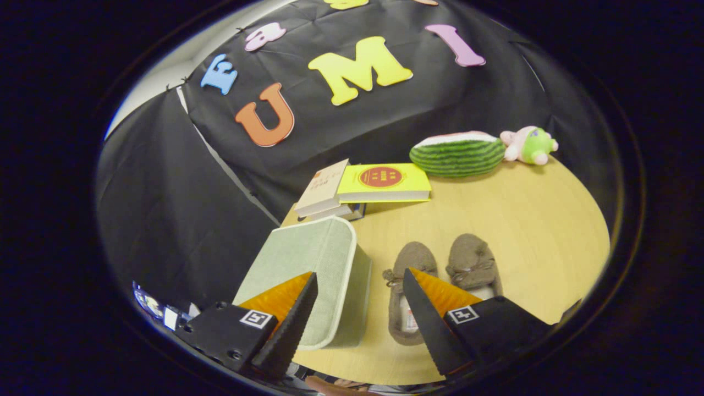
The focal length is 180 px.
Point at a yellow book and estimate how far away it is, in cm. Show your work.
Pixel: (384, 182)
Edges: (339, 184), (428, 181)
Size in the image = √((428 − 339)² + (184 − 181)²) = 89 px
Physical size ≈ 27.5 cm
Distance = focal length × physical size ÷ size in the image = 180 × 27.5 ÷ 89 = 55.6 cm
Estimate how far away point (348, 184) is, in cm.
54.7
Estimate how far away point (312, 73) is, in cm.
56.0
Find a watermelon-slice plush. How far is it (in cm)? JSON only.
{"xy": [456, 154], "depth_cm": 43.1}
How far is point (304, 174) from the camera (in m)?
0.88
